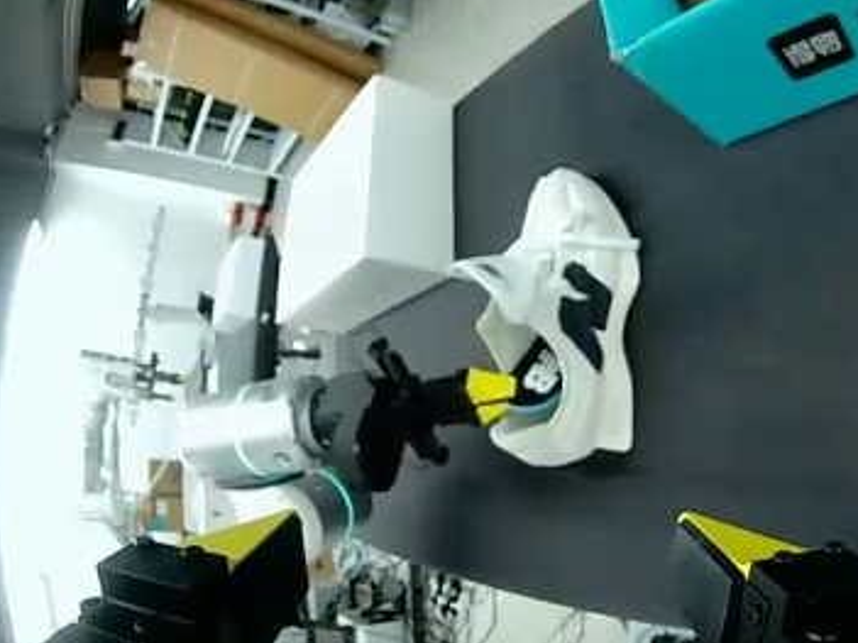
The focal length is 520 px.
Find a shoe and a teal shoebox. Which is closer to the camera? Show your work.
Shoe: pixel (563, 287), depth ≈ 44.5 cm
Teal shoebox: pixel (822, 33), depth ≈ 24.8 cm
Compare the depths: 24.8 < 44.5
Closer: teal shoebox
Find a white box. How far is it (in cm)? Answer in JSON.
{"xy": [372, 213], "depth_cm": 63.6}
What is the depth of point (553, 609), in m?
1.452
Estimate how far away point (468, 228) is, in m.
0.699
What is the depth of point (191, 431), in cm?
49.4
